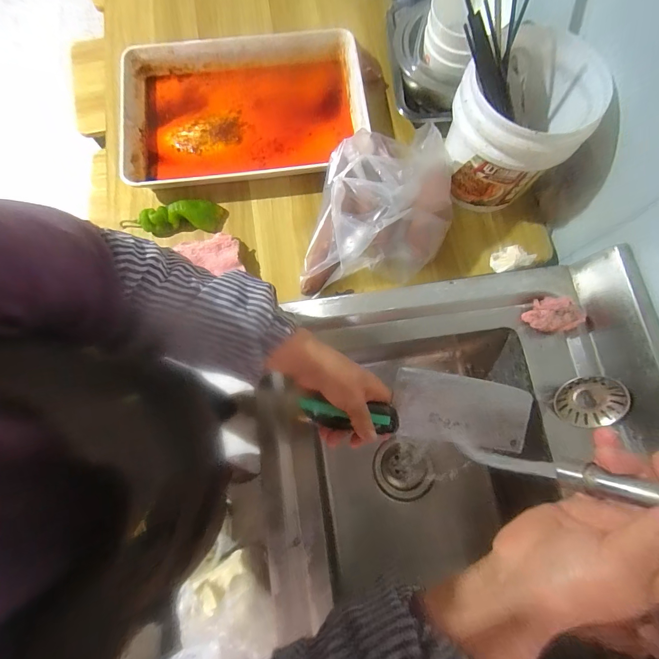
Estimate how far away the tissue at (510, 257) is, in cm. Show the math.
Opposite edges: (488, 264), (536, 255)
Actual span ≈ 7.2 cm
Span in the image = √((536 − 488)² + (264 − 255)²) = 49 px
Focal length ≈ 340 px
Depth = focal length × actual span / span in the image = 340 × 7.2 / 49 = 50.0 cm
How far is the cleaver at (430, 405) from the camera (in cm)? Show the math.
Opposite edges: (299, 398), (526, 431)
Actual span ≈ 25.3 cm
Span in the image = √((526 − 299)² + (431 − 398)²) = 229 px
Depth = focal length × actual span / span in the image = 340 × 25.3 / 229 = 37.6 cm
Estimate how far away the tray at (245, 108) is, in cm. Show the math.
Opposite edges: (119, 119), (366, 95)
Actual span ≈ 39.6 cm
Span in the image = √((366 − 119)² + (119 − 95)²) = 248 px
Depth = focal length × actual span / span in the image = 340 × 39.6 / 248 = 54.3 cm
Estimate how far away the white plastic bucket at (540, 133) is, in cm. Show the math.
Opposite edges: (451, 194), (609, 69)
Actual span ≈ 27.1 cm
Span in the image = √((609 − 451)² + (194 − 69)²) = 201 px
Depth = focal length × actual span / span in the image = 340 × 27.1 / 201 = 45.8 cm
